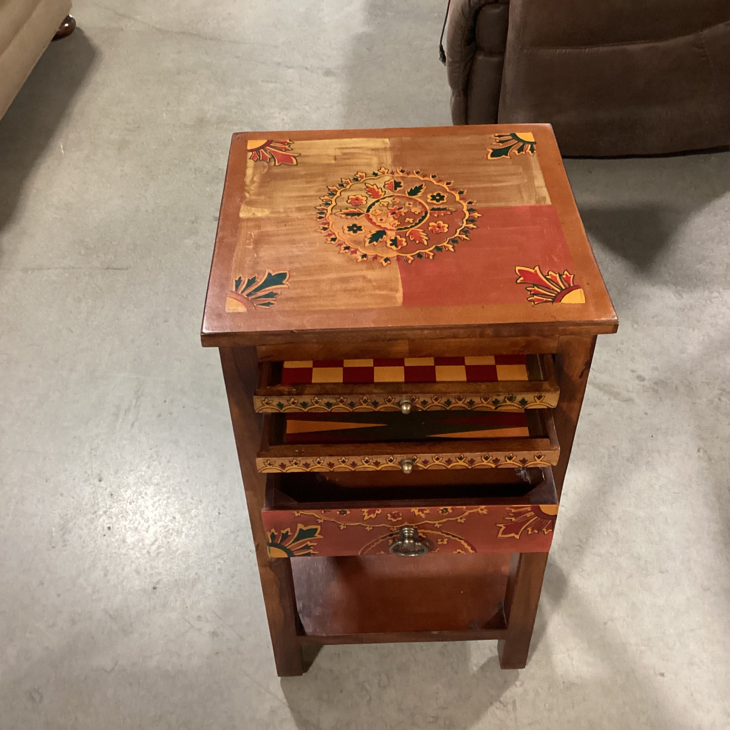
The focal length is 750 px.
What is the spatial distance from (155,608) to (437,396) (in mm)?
672

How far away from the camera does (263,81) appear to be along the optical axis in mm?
2242

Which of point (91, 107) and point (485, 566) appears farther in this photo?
point (91, 107)

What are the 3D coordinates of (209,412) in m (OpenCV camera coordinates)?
(-0.30, 0.09, 1.43)

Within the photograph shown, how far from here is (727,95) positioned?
5.64 feet

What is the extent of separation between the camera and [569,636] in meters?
1.12

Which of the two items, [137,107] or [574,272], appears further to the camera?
[137,107]

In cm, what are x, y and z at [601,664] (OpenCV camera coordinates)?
(34, 44, 109)

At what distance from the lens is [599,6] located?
1551 millimetres

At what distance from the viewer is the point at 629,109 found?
5.60 ft

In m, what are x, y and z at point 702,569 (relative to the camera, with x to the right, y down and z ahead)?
(0.54, 0.32, 1.19)

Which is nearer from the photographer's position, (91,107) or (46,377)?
(46,377)

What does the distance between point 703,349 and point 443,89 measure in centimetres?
113

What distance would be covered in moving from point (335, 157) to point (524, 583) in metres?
0.58

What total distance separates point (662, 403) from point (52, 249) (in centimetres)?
138

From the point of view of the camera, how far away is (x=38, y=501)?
1.29 metres

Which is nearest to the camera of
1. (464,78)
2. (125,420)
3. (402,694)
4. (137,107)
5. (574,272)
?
(574,272)

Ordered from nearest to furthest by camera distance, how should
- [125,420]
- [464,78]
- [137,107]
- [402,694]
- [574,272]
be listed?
[574,272]
[402,694]
[125,420]
[464,78]
[137,107]

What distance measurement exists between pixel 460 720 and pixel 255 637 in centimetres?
32

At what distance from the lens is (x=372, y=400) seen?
74cm

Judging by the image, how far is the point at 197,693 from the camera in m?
1.07

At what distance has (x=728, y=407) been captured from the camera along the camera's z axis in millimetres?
1399

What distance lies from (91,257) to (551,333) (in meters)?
1.30
